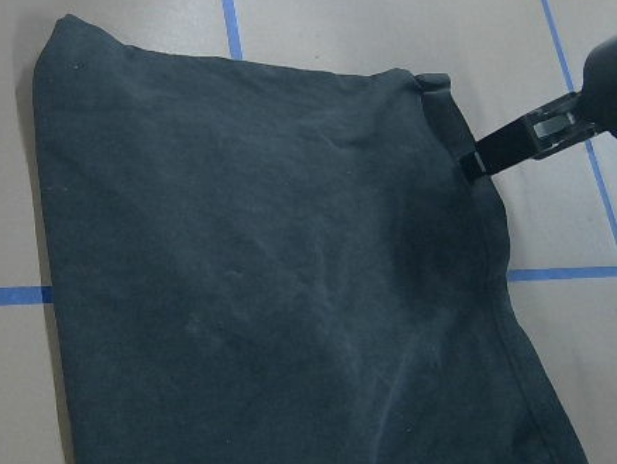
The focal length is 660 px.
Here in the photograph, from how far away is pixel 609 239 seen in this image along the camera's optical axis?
66.1cm

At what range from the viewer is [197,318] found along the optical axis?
38.6 cm

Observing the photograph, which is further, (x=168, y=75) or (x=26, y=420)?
(x=168, y=75)

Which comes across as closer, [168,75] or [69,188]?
[69,188]

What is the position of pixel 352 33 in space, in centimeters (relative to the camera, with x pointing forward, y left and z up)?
(56.4, -3.7, 17.0)

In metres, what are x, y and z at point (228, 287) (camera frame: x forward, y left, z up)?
(0.401, 0.049, -0.034)

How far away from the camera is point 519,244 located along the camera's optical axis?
589mm

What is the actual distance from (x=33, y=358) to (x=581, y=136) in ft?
1.253

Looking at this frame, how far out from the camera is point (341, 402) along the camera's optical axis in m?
0.421

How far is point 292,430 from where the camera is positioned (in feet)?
1.313

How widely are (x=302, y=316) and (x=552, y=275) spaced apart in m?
0.283

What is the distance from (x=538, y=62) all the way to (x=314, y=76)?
297 mm

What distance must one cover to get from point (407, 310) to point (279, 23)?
0.246 m

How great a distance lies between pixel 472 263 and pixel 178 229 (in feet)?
0.819

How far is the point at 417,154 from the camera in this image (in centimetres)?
54.0

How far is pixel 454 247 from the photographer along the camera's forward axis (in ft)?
1.722

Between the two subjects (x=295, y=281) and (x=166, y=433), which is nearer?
(x=166, y=433)

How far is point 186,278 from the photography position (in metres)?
0.388

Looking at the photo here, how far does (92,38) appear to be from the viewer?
399mm

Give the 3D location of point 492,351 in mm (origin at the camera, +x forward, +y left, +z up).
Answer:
(514, -140, -92)

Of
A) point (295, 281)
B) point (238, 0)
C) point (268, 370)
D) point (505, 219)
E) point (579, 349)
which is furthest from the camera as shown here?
point (579, 349)

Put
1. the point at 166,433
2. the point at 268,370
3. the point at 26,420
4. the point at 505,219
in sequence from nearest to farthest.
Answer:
the point at 26,420 → the point at 166,433 → the point at 268,370 → the point at 505,219
